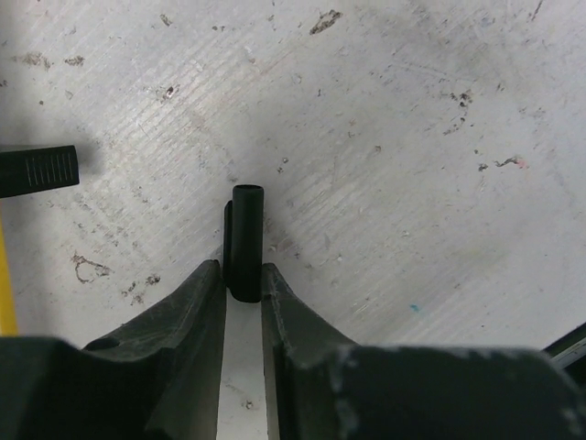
- From where the camera is, is pixel (92, 411) the more distant one compared to pixel (205, 166)? Write 1 for yes and 0 for no.
- 0
- From this vantage point, how far off is pixel (368, 160) (cm)?
- 14.4 cm.
- Find the depth of pixel (161, 175). (in cm)
- 13.8 cm.
- At what distance from the camera does pixel (92, 23) appear (cm)?
- 12.3 cm.
